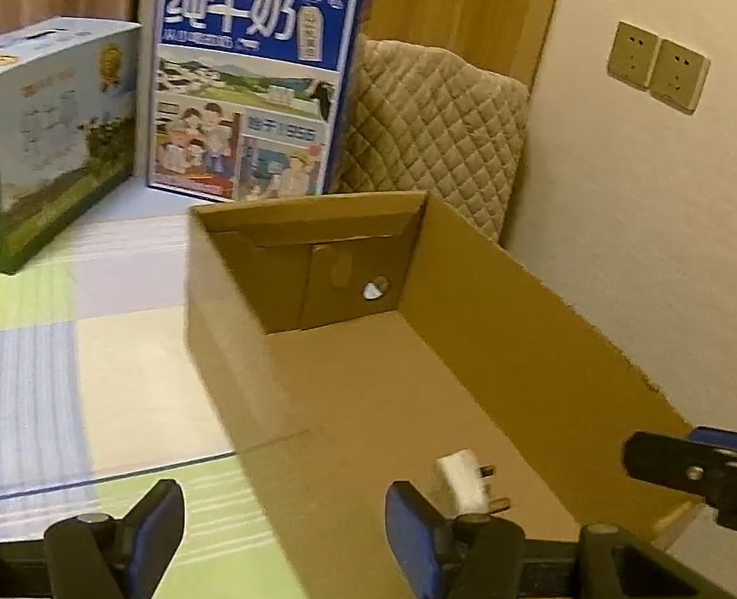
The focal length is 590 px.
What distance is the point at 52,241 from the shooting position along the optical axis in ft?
1.81

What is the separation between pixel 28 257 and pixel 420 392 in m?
0.40

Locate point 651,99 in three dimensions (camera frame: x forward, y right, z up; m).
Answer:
(0.777, 0.433, 0.304)

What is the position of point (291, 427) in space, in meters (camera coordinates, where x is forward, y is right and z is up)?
(0.282, -0.038, -0.063)

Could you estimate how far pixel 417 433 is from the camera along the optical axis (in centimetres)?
44.6

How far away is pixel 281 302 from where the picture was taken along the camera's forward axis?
48.6 centimetres

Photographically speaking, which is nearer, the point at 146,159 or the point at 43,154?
the point at 43,154

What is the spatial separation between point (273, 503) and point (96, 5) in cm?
140.1

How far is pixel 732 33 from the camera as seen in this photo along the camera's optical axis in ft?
2.08

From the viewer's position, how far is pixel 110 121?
0.61 meters

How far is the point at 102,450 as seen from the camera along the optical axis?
0.36 meters

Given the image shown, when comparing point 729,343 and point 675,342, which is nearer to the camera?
point 729,343

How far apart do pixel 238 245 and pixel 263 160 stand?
9.69 inches

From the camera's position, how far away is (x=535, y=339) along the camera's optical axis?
16.64 inches

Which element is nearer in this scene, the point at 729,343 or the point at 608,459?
the point at 608,459

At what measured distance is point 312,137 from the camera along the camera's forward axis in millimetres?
624

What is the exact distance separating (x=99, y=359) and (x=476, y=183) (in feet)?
2.15

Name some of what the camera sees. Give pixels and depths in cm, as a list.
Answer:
- pale blue-green case [21,141]: 45.2 cm
- blue milk carton case [252,78]: 59.6 cm
- open brown cardboard box [499,353]: 45.9 cm
- white plug adapter [464,483]: 37.4 cm
